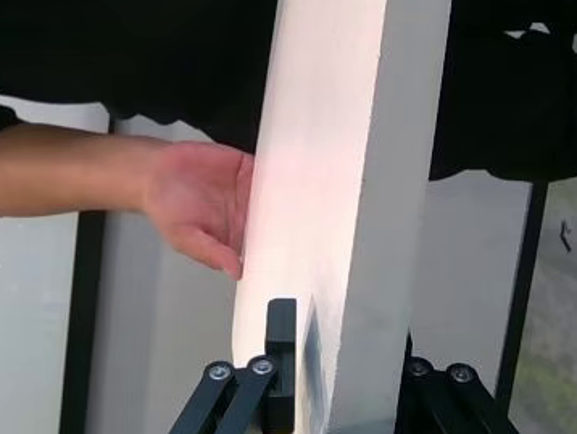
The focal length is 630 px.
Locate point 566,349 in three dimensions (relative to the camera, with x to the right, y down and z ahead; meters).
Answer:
(0.602, 0.285, 1.388)

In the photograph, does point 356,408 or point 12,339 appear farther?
point 12,339

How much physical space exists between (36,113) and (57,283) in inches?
14.03

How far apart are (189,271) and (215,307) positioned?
0.10m

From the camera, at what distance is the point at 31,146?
54.2 cm

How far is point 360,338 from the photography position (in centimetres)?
14.0

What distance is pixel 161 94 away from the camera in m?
0.59

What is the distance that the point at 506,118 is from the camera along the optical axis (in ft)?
2.15

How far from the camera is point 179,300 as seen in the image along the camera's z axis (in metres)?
1.40

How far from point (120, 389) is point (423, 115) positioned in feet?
4.61

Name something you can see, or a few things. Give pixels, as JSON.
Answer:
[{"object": "board", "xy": [340, 168]}]

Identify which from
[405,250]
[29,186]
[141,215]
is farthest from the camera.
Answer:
[141,215]

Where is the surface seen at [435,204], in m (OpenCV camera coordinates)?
(0.342, -0.031, 1.468)

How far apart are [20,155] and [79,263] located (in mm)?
837

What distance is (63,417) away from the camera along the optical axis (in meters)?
1.41

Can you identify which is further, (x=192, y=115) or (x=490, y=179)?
(x=490, y=179)

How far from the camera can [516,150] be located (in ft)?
2.23

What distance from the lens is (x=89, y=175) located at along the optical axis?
0.52m
